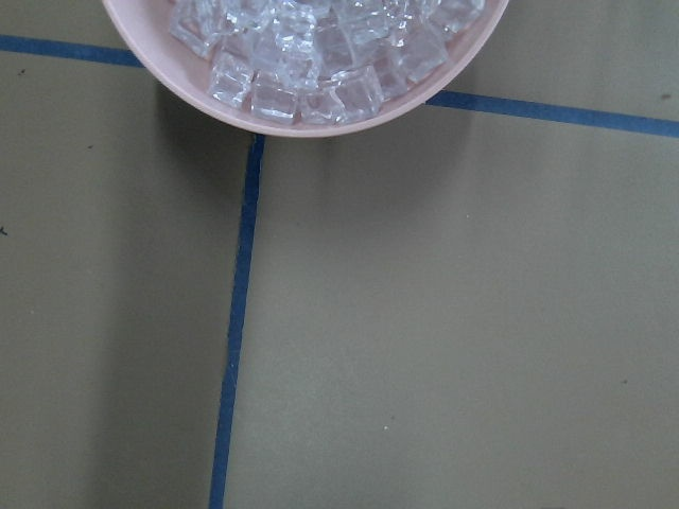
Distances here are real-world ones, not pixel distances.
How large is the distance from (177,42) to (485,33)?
16.3 cm

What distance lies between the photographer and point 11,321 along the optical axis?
1.117ft

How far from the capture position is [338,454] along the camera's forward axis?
1.141 ft

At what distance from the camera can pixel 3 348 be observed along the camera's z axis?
342 mm

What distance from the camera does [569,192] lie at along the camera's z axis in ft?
1.081

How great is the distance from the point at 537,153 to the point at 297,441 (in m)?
0.258

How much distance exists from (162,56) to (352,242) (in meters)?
0.160

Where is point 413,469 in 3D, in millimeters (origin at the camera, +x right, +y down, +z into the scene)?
(51, 154, 349)

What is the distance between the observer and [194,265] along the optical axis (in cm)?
33.6

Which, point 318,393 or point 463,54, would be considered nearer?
point 463,54

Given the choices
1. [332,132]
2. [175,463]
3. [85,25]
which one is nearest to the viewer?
[332,132]

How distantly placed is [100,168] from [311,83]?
16.2cm

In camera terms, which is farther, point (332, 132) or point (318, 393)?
point (318, 393)

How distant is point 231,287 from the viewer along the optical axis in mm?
337

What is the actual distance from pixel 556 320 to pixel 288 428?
202 mm

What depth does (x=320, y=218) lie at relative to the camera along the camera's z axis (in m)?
0.332

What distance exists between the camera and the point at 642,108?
0.324 m

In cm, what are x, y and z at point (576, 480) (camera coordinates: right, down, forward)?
(16.8, 16.3, 34.8)

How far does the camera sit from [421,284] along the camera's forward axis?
13.24 inches

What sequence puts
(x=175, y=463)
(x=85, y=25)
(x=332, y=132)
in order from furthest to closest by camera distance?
(x=175, y=463)
(x=85, y=25)
(x=332, y=132)

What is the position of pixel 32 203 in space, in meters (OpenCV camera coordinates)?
(-0.210, -0.034, 0.333)

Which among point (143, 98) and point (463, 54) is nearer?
point (463, 54)

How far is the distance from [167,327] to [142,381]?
0.141ft
